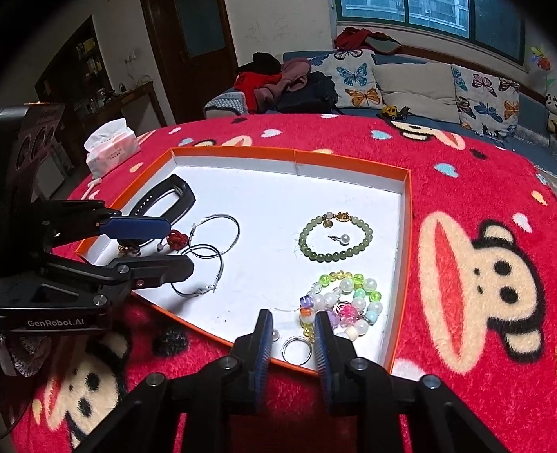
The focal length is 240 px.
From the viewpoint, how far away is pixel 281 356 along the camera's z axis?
132mm

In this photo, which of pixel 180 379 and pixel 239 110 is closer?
pixel 180 379

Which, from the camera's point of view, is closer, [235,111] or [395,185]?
[395,185]

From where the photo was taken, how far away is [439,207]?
0.647 feet

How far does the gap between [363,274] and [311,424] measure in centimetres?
10.8

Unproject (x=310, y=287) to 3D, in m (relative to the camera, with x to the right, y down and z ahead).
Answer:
(0.022, 0.042, 0.162)

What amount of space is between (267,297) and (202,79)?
2.542 meters

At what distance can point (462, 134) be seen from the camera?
1032mm

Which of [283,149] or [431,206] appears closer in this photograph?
[431,206]

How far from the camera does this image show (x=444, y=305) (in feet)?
0.439

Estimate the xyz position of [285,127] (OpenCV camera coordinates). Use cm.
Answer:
(1.0, -16.0, 36.4)

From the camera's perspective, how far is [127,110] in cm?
218.9

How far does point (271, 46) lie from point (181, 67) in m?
1.070

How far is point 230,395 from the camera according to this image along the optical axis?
0.206ft

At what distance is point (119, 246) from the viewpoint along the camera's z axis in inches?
8.63

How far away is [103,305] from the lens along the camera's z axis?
84 millimetres

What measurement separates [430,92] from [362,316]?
170.5 cm
